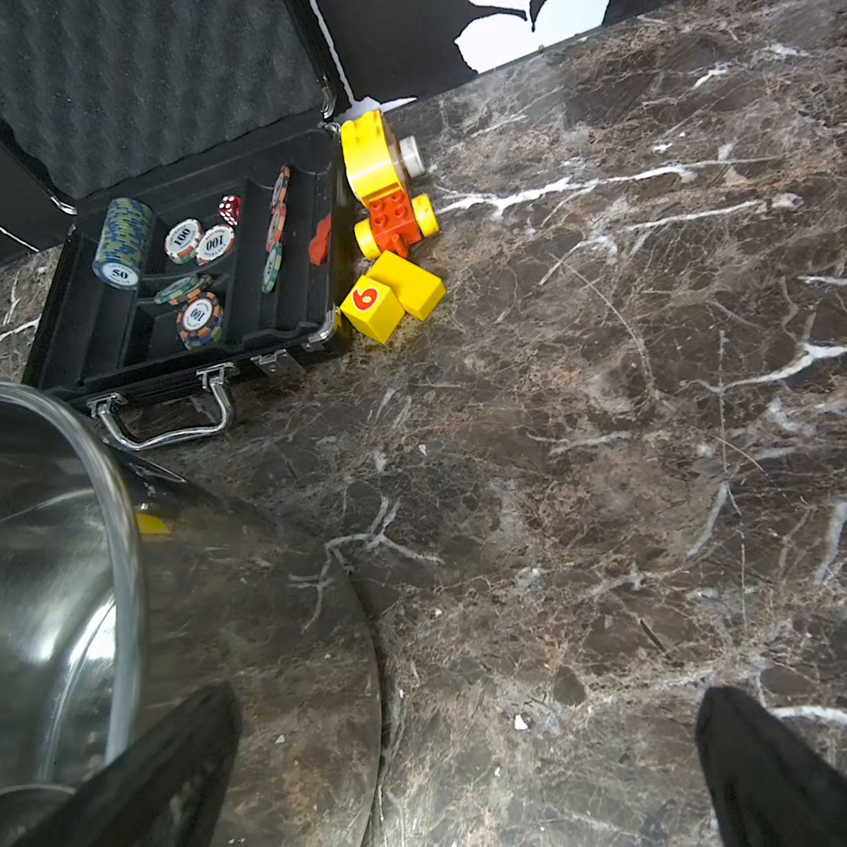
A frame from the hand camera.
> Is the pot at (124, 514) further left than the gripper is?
yes
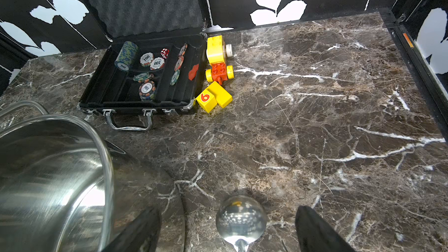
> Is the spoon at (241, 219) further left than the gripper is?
no
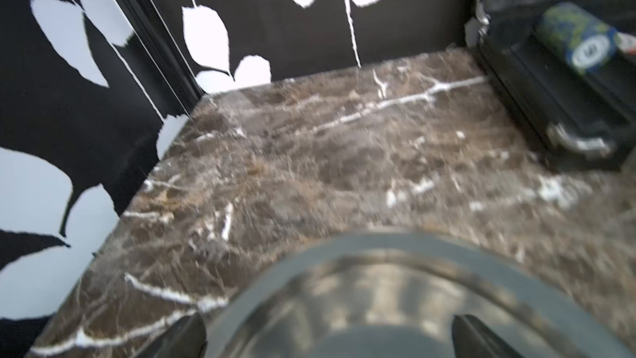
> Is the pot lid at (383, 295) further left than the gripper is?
no
